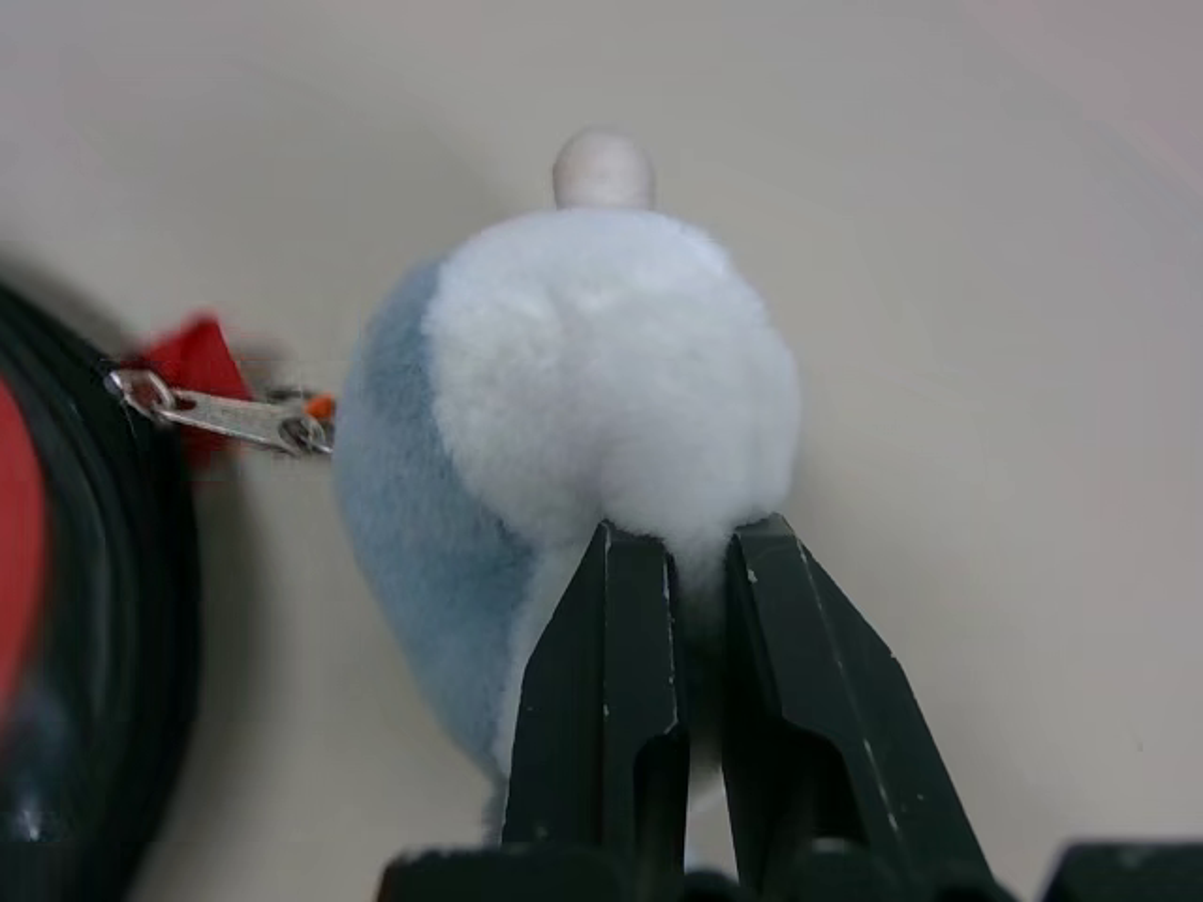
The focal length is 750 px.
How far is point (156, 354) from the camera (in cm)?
14.3
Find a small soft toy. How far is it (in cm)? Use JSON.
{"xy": [578, 371], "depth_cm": 8.6}
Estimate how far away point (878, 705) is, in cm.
6.4
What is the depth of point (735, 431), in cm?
8.4
